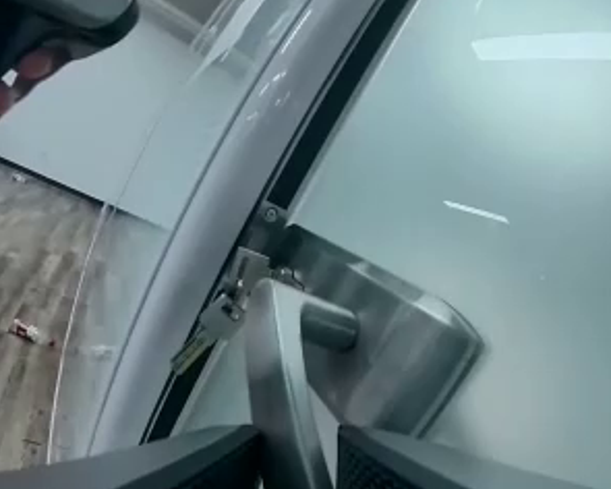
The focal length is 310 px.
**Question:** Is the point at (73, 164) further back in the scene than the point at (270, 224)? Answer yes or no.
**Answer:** Yes.

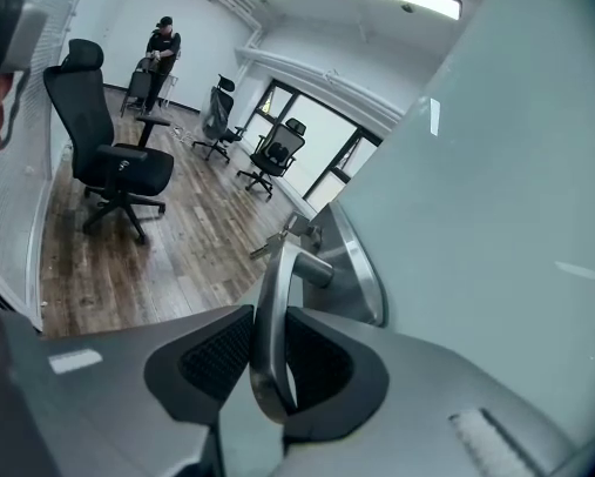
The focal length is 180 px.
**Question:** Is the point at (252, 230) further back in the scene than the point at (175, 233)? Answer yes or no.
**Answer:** Yes.

